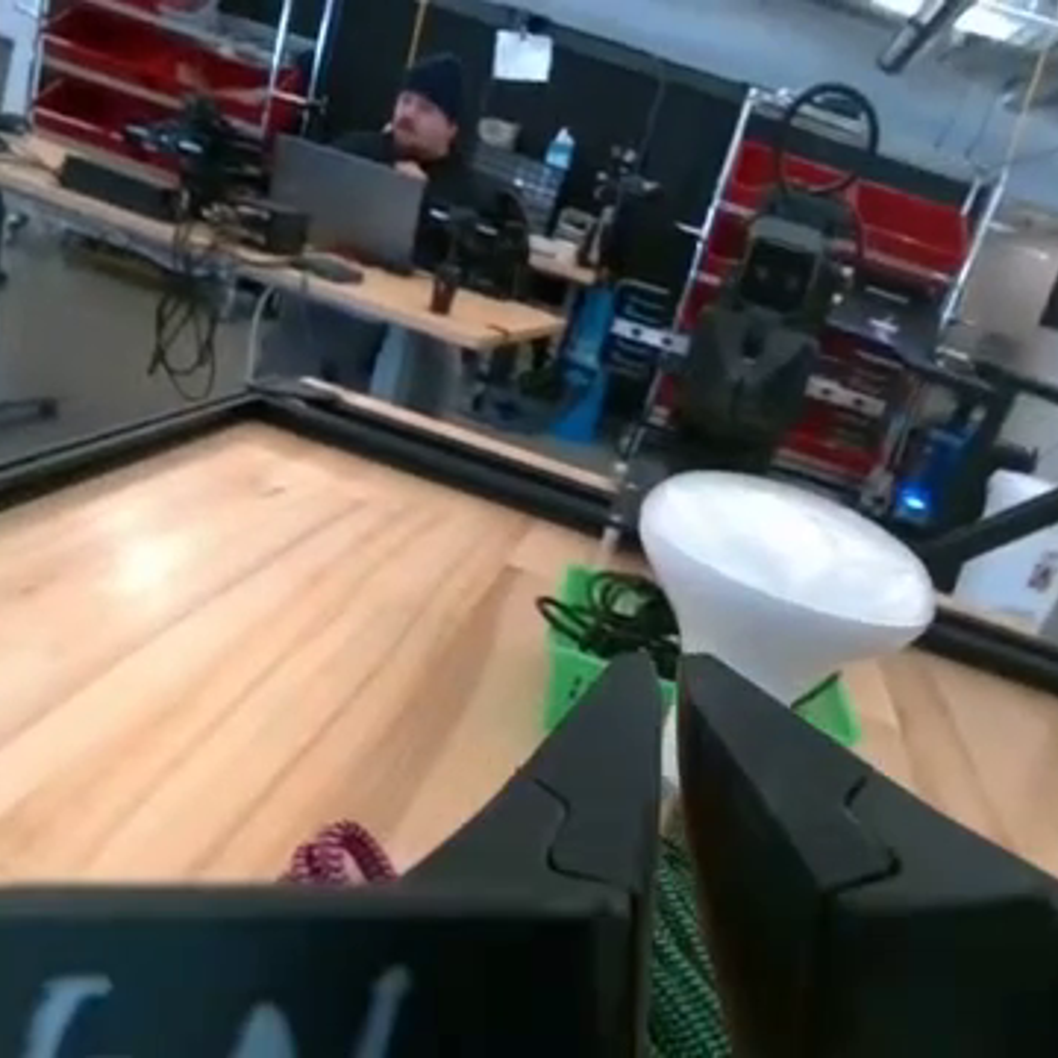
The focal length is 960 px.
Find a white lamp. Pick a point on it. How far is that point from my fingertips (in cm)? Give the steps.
Where the fingertips would meet: at (675, 705), depth ≈ 11.0 cm
White lamp: at (797, 589), depth ≈ 26.3 cm
Ahead = object depth - fingertip depth = 26.3 - 11.0 = 15.3 cm
Right of the fingertips ≈ 4.8 cm
Down from the fingertips ≈ -0.5 cm
Distance = √(ahead² + right² + down²) = √(15.3² + 4.8² + (-0.5)²) = 16.0 cm
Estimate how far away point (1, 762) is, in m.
0.339
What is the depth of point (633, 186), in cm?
472.5
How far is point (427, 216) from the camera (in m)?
2.456
